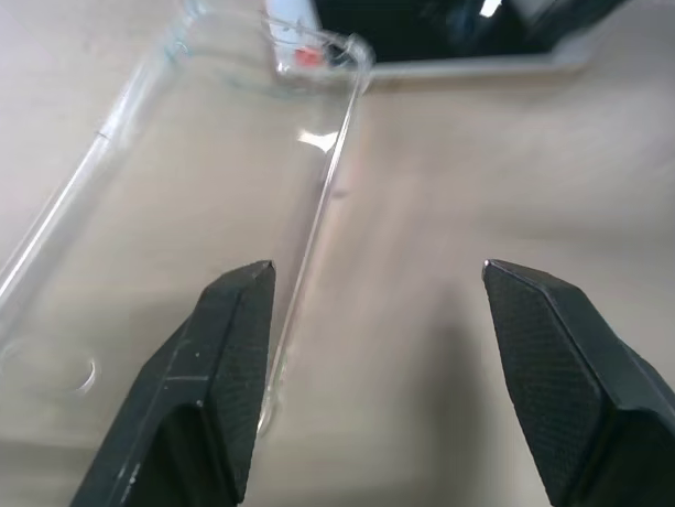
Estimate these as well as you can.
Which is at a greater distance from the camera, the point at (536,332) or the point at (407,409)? the point at (407,409)
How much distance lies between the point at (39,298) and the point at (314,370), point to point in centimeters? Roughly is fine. approx. 7 cm
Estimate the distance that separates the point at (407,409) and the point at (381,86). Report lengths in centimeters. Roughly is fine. approx. 10 cm
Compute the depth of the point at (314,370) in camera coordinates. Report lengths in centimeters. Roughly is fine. approx. 10 cm
